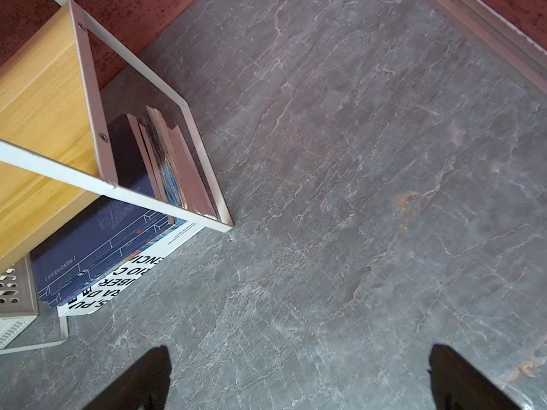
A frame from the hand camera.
Q1. how much left or right till im lined up with the bookshelf at (49,160)
A. 0.137 m left
B. 0.137 m right
A1. A.

Q2. fingertips to the bookshelf at (49,160), forward component along the approach axis only?
A. 0.083 m
B. 0.121 m
A2. A.

